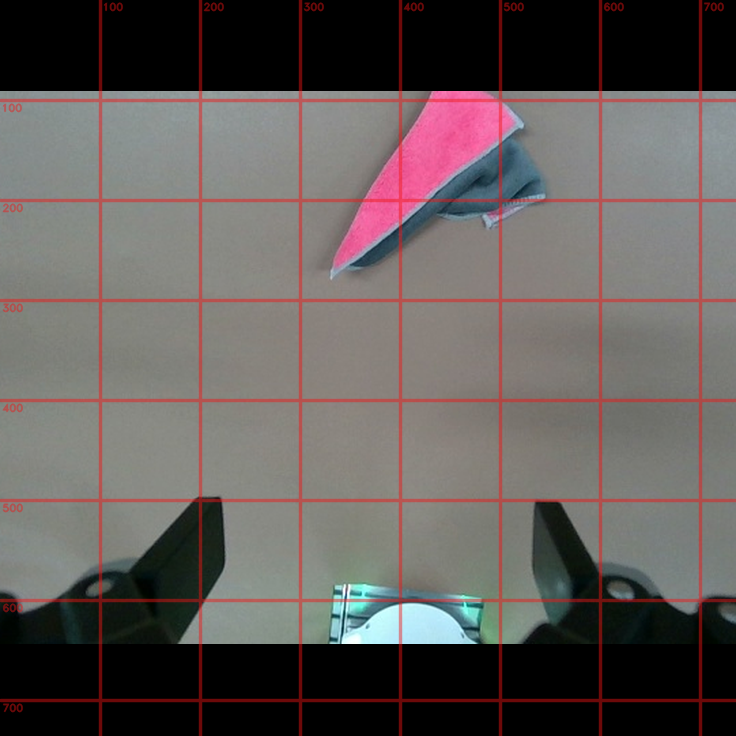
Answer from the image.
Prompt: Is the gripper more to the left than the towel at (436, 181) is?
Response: yes

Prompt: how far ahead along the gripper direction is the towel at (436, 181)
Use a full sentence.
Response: The fingertips would draw even with the towel at (436, 181) after a forward move of 375 mm.

